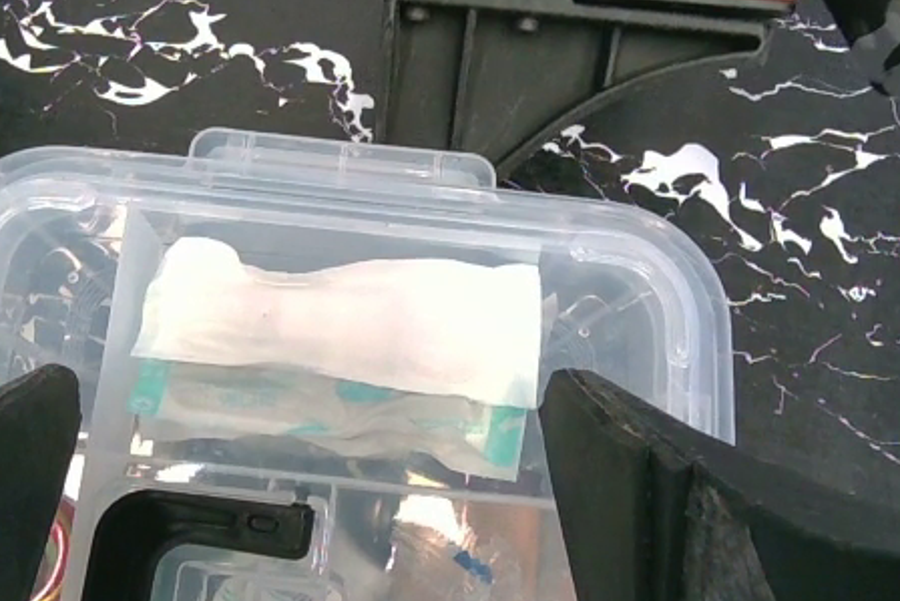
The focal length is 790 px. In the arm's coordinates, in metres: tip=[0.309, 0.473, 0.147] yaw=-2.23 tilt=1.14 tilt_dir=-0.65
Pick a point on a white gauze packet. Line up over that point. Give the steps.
White gauze packet: at (342, 324)
Spot straight below the gripper: (312, 392)
Offset right in the picture ≈ 0.006 m
Offset up in the picture ≈ 0.015 m
Picture right, in the arm's axes = (cos(yaw), sin(yaw)) = (cos(-2.23), sin(-2.23)) = (-0.612, -0.790)
Picture up, in the arm's axes = (-sin(yaw), cos(yaw)) = (0.790, -0.612)
Move = offset right × picture right + offset up × picture up = 0.006 × (-0.612, -0.790) + 0.015 × (0.790, -0.612) = (0.008, -0.014) m
Target = tip + move = (0.309, 0.473) + (0.008, -0.014) = (0.317, 0.459) m
Length of the move = √(0.008² + (-0.014)²) = 0.016 m
Lined up before moving (within 0.02 m)? 0.016 < 0.02, so yes
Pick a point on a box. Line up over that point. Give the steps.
Box: at (653, 266)
Spot straight below the gripper: (312, 392)
Offset right in the picture ≈ 0.071 m
Offset up in the picture ≈ 0.026 m
Picture right, in the arm's axes = (cos(yaw), sin(yaw)) = (cos(-2.23), sin(-2.23)) = (-0.612, -0.790)
Picture up, in the arm's axes = (-sin(yaw), cos(yaw)) = (0.790, -0.612)
Move = offset right × picture right + offset up × picture up = 0.071 × (-0.612, -0.790) + 0.026 × (0.790, -0.612) = (-0.023, -0.072) m
Target = tip + move = (0.309, 0.473) + (-0.023, -0.072) = (0.286, 0.401) m
Length of the move = √((-0.023)² + (-0.072)²) = 0.076 m
Lined up before moving (within 0.02 m)? 0.076 ≥ 0.02, so no
